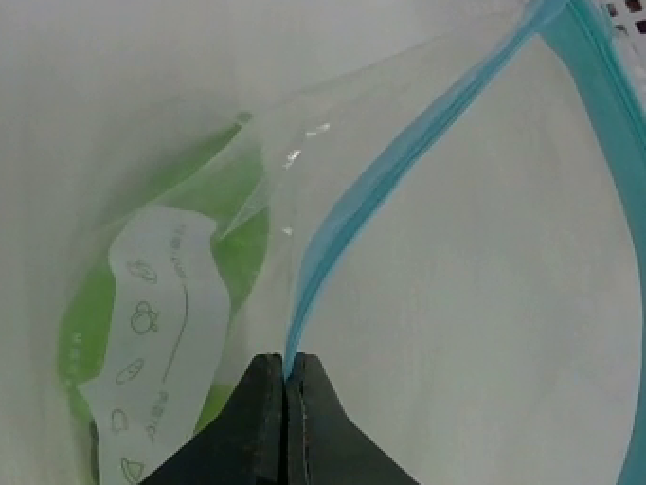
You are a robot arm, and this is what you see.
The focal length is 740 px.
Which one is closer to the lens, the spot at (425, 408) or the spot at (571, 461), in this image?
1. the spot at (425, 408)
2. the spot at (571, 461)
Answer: 1.
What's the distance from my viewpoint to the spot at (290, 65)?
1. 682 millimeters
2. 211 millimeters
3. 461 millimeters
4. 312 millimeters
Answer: 4.
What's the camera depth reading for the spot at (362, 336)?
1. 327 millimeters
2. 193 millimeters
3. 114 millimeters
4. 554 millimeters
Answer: 1.
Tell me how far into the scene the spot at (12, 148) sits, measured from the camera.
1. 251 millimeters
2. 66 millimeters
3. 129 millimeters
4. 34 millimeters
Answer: 1.
